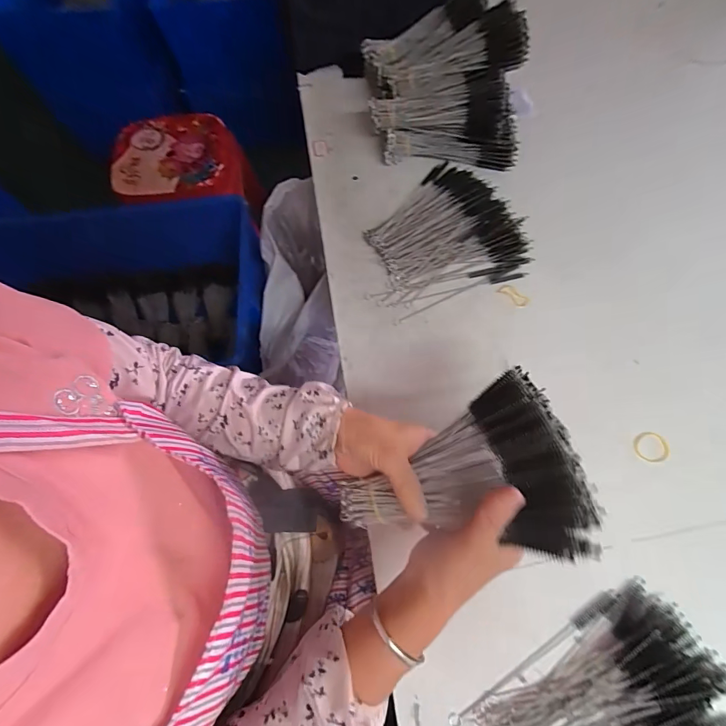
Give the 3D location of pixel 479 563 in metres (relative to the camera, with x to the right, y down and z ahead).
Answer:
(0.089, 0.150, 0.294)

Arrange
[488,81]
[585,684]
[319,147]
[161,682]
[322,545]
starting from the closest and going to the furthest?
[161,682] → [585,684] → [322,545] → [488,81] → [319,147]

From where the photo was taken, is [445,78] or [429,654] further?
[445,78]

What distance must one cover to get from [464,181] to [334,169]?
218 millimetres

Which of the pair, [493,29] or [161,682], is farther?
[493,29]

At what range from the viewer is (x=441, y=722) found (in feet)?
1.148

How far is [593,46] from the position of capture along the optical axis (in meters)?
0.811

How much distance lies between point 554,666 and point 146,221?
1103 millimetres

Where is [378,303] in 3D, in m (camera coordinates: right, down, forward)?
(0.024, -0.081, 0.552)

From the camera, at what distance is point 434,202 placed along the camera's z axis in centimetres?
60.5

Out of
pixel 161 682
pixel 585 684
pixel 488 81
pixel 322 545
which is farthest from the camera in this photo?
pixel 488 81

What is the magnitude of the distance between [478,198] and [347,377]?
1.085ft

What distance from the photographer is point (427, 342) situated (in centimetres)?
52.0

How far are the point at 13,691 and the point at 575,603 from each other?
423 millimetres

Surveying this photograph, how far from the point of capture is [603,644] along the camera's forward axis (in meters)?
0.357

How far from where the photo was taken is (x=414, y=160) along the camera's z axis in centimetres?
66.5

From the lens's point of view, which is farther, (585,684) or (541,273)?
(541,273)

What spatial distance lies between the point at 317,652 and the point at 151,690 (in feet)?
0.461

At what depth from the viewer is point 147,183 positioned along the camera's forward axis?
3.221 feet

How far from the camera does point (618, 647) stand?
0.350 meters

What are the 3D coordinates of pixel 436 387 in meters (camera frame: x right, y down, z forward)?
(0.094, 0.030, 0.495)

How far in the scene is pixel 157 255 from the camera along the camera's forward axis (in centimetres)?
101.9
